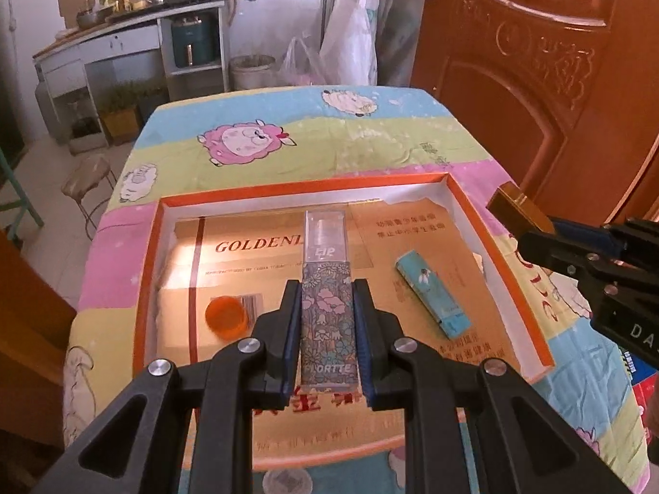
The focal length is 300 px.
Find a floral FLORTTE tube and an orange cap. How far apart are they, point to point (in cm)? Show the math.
Floral FLORTTE tube: pixel (329, 367), depth ≈ 9.1 cm
Orange cap: pixel (225, 313), depth ≈ 19.3 cm
Gap in the image plane ≈ 7.6 cm
Depth gap = 19.3 - 9.1 = 10.2 cm
Total distance = √(gap in the image plane² + depth gap²) = √(7.6² + 10.2²) = 12.7 cm
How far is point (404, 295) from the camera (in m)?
0.228
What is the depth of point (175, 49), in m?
1.273
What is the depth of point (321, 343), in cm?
9.6
